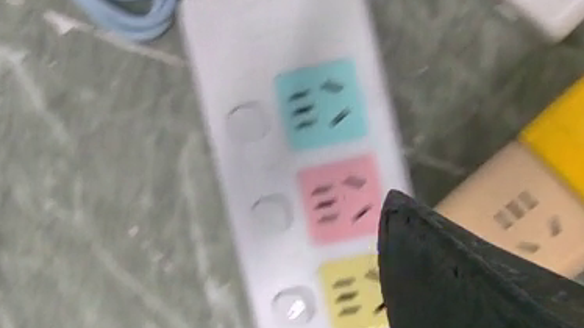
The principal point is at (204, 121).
Input: camera frame is x right, y down, z forward. where is the beige plug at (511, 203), in centimeters?
Output: 12.8, 3.4, 28.1
Input: Give the socket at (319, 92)'s coordinates in the camera frame, in centimeters, with axes x right, y down, z forward.
Output: 4.2, -1.0, 25.0
